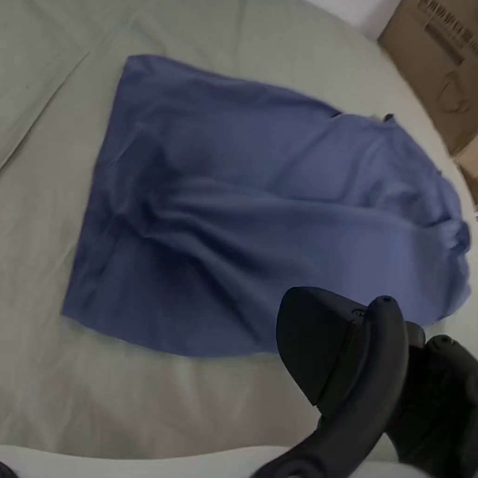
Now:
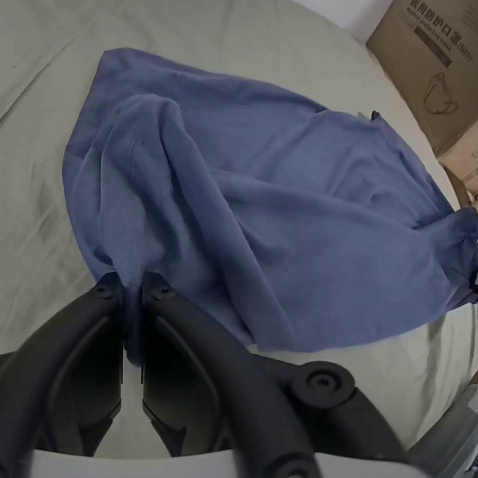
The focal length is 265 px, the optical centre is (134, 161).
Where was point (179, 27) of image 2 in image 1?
[192, 37]
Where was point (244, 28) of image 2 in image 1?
[257, 34]
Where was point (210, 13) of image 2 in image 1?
[223, 19]
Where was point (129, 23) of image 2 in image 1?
[142, 35]
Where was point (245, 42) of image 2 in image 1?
[259, 50]
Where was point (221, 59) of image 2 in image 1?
[237, 70]
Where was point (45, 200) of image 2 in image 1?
[69, 232]
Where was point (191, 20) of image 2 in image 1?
[204, 28]
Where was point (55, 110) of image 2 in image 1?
[73, 135]
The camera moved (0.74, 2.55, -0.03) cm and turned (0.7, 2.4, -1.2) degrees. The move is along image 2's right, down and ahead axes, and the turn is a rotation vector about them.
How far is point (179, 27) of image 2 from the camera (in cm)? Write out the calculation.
Same point in image 1: (192, 37)
Lens distortion: too large to triangulate
Depth ≈ 37.4 cm
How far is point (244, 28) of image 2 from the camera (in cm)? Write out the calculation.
Same point in image 1: (257, 34)
Lens distortion: too large to triangulate
Depth ≈ 42.8 cm
